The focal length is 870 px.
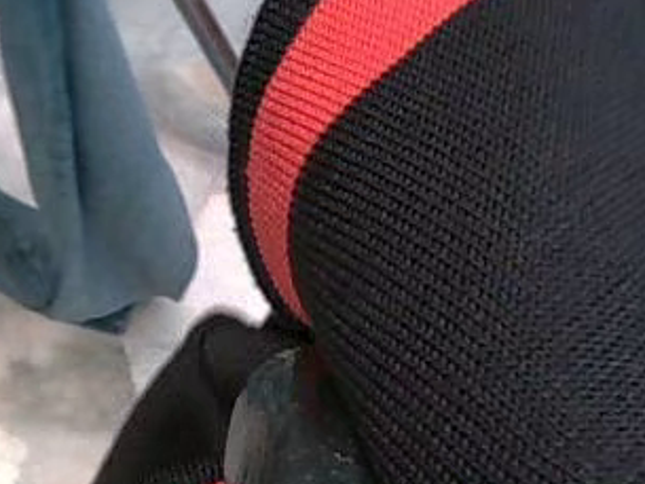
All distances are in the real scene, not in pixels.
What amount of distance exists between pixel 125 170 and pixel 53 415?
0.355 metres

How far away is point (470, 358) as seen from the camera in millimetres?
62

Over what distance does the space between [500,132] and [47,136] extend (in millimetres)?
435

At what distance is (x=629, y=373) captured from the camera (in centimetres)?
6.2

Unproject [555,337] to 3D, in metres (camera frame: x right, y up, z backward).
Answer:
(0.017, -0.007, -0.062)

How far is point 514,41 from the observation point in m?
0.075

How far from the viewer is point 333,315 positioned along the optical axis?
0.071m

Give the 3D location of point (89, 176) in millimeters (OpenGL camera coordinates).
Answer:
(-145, 40, -532)

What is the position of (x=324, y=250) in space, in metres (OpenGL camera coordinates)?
(0.000, -0.001, -0.074)

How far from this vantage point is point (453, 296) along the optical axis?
2.56 inches

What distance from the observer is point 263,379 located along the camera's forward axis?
0.259 ft

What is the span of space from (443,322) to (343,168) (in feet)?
0.059

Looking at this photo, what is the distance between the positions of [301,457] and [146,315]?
0.825 meters

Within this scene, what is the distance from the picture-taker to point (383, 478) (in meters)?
0.061

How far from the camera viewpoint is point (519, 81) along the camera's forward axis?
74 millimetres

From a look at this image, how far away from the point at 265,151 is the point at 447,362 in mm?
31

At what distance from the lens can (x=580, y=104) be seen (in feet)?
0.239

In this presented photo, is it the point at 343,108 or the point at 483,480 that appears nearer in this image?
the point at 483,480
